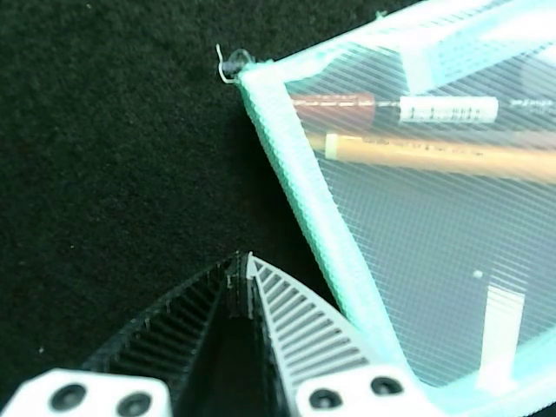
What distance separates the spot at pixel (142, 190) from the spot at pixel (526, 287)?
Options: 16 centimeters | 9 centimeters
16 centimeters
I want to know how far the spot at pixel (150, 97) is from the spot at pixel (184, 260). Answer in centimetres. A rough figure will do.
6 centimeters
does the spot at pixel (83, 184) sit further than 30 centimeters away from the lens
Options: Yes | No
No
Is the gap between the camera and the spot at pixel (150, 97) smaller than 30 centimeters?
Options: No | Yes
Yes
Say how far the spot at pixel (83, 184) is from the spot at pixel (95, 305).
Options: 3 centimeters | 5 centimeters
5 centimeters
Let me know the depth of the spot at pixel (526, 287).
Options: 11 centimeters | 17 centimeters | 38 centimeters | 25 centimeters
17 centimeters
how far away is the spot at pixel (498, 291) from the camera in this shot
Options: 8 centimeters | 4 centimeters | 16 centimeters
16 centimeters
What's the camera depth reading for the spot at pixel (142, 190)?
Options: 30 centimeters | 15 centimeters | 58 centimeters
15 centimeters
